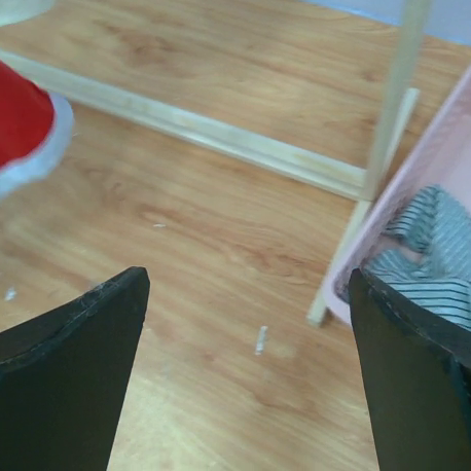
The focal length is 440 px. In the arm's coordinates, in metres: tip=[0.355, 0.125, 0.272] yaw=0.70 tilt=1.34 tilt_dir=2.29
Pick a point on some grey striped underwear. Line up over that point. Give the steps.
Grey striped underwear: at (470, 280)
Where the gripper would land: (282, 380)
Gap right in the picture ≈ 0.153 m
Gap up in the picture ≈ 0.066 m
Picture right, in the arm's axes = (cos(yaw), sin(yaw)) = (cos(0.70), sin(0.70)) = (0.765, 0.644)
Picture up, in the arm's axes = (-sin(yaw), cos(yaw)) = (-0.644, 0.765)
Move = gap right · picture right + gap up · picture up = 0.153 · (0.765, 0.644) + 0.066 · (-0.644, 0.765) = (0.075, 0.149) m
Target = tip + move = (0.355, 0.125) + (0.075, 0.149) = (0.430, 0.274) m
Distance to move = √(0.075² + 0.149²) = 0.167 m
Lined up before moving (within 0.02 m)? 0.167 ≥ 0.02, so no
